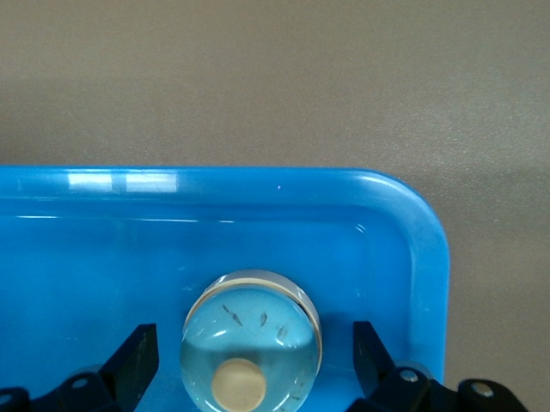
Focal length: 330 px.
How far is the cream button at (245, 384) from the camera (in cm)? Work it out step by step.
Actual size ~ 1.9 cm
Opposite edges: (211, 384), (265, 384)
Size in pixels = 265 - 211 = 54 px
Distance = focal length * actual size / size in pixels = 330 * 1.9 / 54 = 11.6 cm
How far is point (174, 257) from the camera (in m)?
0.161
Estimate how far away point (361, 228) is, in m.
0.149
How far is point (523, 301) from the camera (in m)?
0.150
